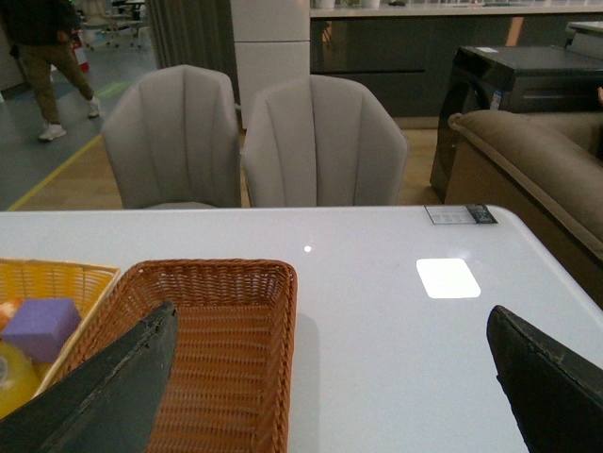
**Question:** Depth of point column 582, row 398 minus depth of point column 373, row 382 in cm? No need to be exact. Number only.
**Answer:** -40

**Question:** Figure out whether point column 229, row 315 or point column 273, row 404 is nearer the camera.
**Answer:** point column 273, row 404

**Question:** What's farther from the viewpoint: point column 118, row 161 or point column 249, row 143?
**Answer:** point column 118, row 161

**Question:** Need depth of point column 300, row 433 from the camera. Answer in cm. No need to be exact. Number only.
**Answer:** 41

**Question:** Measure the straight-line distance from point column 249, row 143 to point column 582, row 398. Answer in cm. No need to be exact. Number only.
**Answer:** 95

